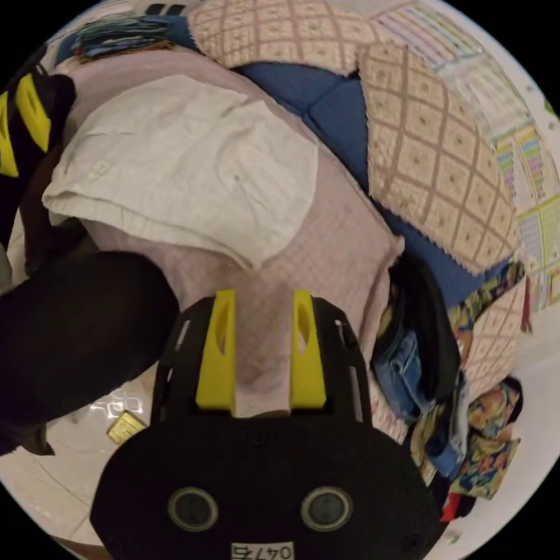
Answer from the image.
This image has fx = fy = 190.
Depth of point [334, 178] from the viewer? Answer in inches. Leave out the unit.
=> 19.6
Could you work out the distance between point [269, 246] and point [266, 333]? Answer in inches. Leave out the unit.
=> 4.9
Depth-wise, point [266, 333] or point [227, 435]: which comes first?
=> point [227, 435]
Which one is more in the foreground, point [395, 315] or point [269, 246]?
=> point [269, 246]
If you measured from the camera, would point [334, 297] or point [397, 264] be closer?
=> point [334, 297]
Distance, point [397, 264] to point [334, 178]? Answer in inches. Leave out the unit.
=> 11.9
